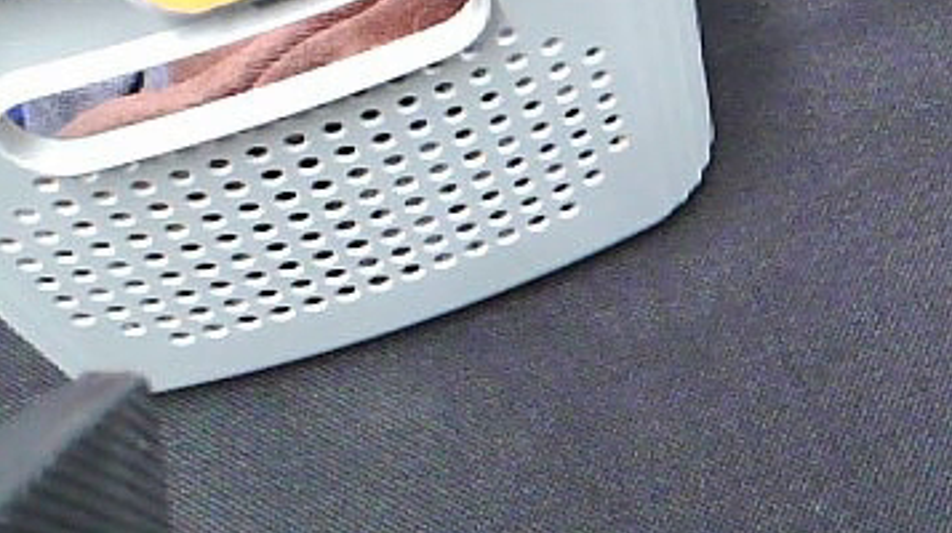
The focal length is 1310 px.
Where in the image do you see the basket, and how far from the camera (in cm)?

585,41, 35.8 cm

